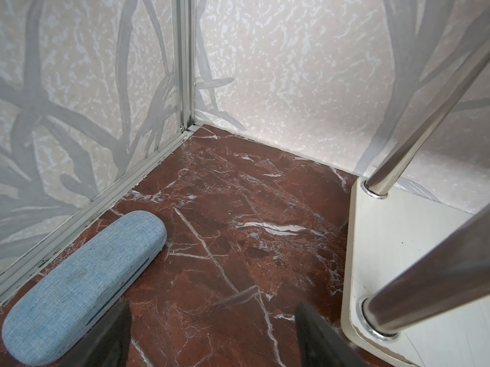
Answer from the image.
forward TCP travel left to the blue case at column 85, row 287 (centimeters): 8.0
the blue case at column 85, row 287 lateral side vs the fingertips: left
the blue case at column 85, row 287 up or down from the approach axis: down
